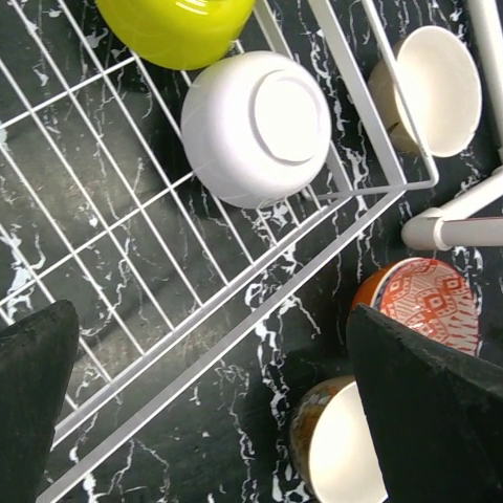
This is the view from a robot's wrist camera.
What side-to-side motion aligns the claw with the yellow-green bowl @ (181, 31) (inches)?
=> 0.8 inches to the left or so.
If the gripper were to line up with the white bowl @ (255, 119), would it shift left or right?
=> For the white bowl @ (255, 119), it's right.
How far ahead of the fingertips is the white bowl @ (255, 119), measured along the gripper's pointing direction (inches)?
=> Looks like 6.3 inches.
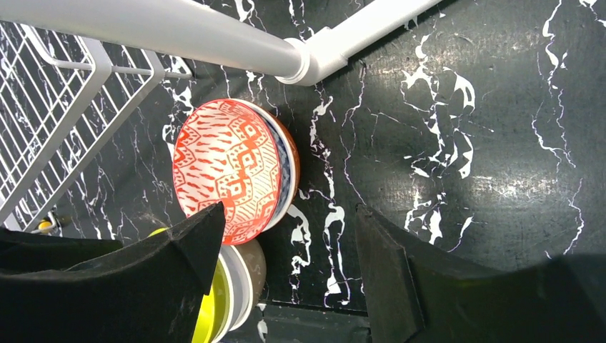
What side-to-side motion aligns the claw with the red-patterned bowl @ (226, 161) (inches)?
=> 2.6 inches to the left or so.
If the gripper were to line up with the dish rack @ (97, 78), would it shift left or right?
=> For the dish rack @ (97, 78), it's left.
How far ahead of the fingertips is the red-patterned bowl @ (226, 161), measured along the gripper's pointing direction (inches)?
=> Looks like 4.8 inches.
